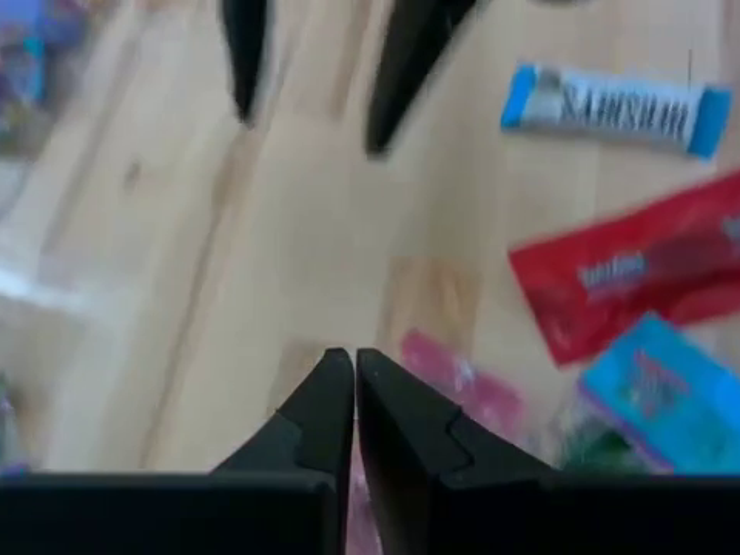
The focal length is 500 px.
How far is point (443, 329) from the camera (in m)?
0.225
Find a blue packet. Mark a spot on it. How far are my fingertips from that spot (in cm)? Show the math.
Where the fingertips would meet: pixel (354, 369), depth ≈ 11.0 cm
Blue packet: pixel (572, 100), depth ≈ 23.4 cm
Ahead = object depth - fingertip depth = 23.4 - 11.0 = 12.4 cm
Right of the fingertips ≈ 11.5 cm
Down from the fingertips ≈ -10.5 cm
Straight-line distance = sqrt(ahead^2 + right^2 + down^2) = sqrt(12.4^2 + 11.5^2 + (-10.5)^2) = 19.9 cm
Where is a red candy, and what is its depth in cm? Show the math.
Pixel: (689, 261)
Opposite edges: (645, 208), (686, 323)
Span in the image = sqrt((686 - 645)^2 + (323 - 208)^2) = 122 px
True span ≈ 5.0 cm
Depth = focal length * true span / span in the image = 500 * 5.0 / 122 = 20.5 cm
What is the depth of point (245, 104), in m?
0.138
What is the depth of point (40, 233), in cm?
31.7
